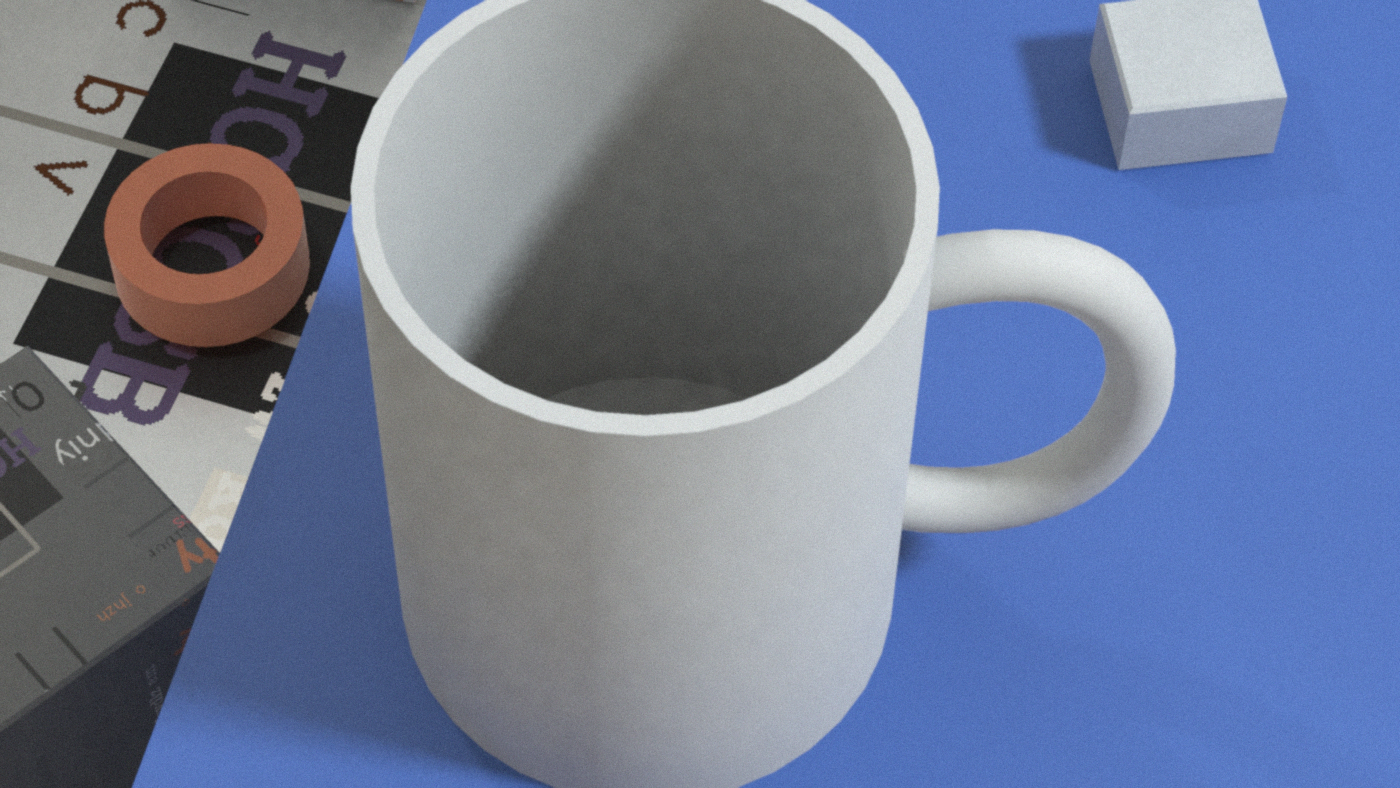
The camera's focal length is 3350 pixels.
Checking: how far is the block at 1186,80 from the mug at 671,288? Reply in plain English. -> Estimated: 0.101 m.
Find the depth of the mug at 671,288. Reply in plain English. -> It's about 0.519 m away.
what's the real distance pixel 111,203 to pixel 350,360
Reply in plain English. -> That's roughly 0.316 m.
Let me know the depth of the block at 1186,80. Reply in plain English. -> Its depth is about 0.559 m.
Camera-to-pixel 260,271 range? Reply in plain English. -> The camera is 0.835 m from pixel 260,271.
